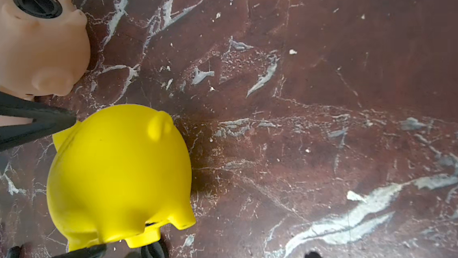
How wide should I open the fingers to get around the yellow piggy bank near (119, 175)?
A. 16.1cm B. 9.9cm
B. 9.9cm
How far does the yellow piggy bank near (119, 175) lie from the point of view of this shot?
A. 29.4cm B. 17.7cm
B. 17.7cm
